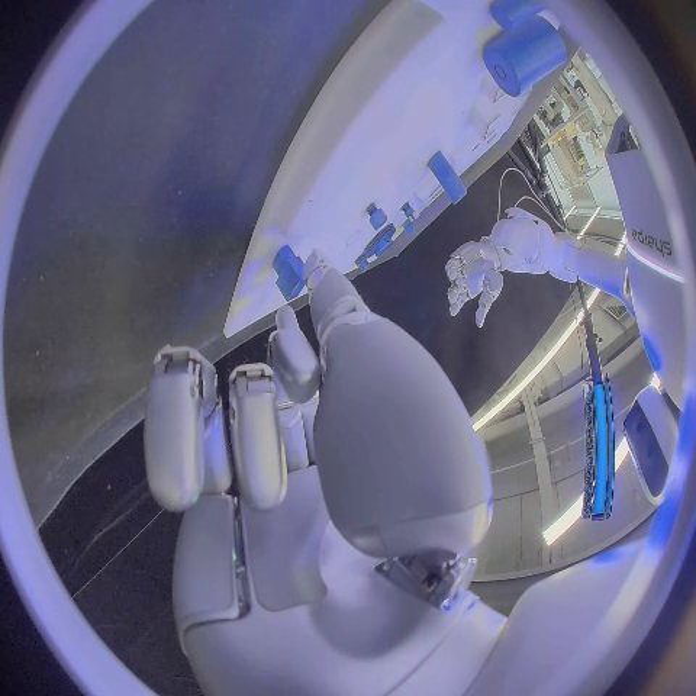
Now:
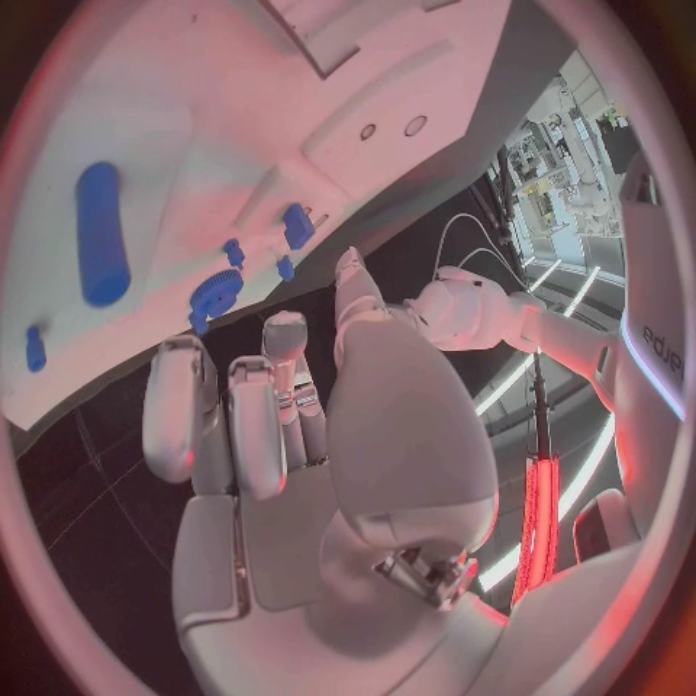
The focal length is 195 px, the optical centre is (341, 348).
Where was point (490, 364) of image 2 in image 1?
[543, 316]
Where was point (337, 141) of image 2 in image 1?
[464, 151]
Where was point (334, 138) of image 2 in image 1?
[465, 150]
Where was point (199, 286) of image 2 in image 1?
[378, 229]
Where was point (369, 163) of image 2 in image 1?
[467, 158]
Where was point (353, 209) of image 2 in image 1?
hidden
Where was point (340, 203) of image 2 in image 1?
hidden
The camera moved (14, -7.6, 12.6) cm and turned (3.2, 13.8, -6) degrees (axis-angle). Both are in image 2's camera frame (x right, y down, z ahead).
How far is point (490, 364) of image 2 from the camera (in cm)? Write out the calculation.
Same point in image 1: (543, 316)
Lens distortion: too large to triangulate
Depth by eye ≈ 117.2 cm
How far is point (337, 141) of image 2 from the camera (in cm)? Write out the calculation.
Same point in image 1: (464, 151)
Lens distortion: too large to triangulate
Depth by eye ≈ 9.9 cm
